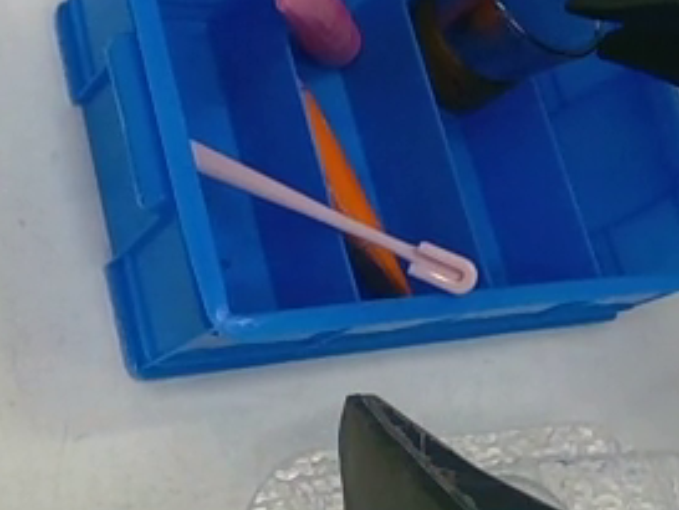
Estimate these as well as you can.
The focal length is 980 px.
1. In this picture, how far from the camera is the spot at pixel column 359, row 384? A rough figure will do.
50 centimeters
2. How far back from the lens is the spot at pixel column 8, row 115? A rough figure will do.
43 centimeters
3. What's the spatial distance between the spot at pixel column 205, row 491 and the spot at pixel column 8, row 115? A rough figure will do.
19 centimeters
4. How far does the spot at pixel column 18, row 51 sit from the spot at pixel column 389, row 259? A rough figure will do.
20 centimeters
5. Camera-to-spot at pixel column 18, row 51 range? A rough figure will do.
44 centimeters
